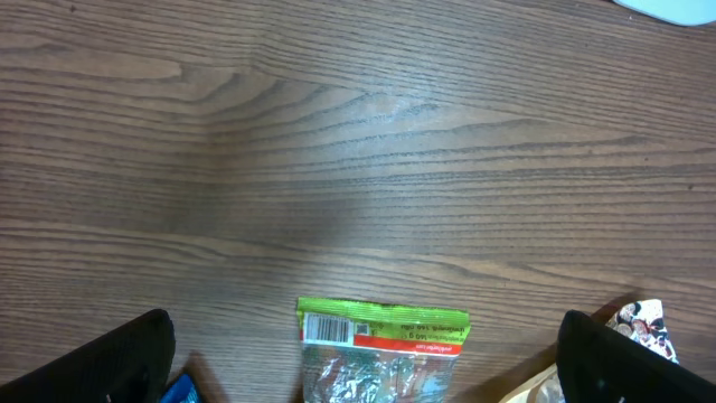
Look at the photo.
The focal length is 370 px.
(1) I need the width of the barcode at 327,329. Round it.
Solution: About 2 centimetres across.
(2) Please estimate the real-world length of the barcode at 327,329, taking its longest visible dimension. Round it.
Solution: I'd put the barcode at 327,329 at 4 centimetres.
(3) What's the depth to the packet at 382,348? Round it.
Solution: The packet at 382,348 sits about 27 centimetres away.
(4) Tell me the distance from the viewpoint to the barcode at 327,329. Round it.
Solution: 27 centimetres from the camera.
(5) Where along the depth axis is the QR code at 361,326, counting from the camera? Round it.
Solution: It's 28 centimetres away.
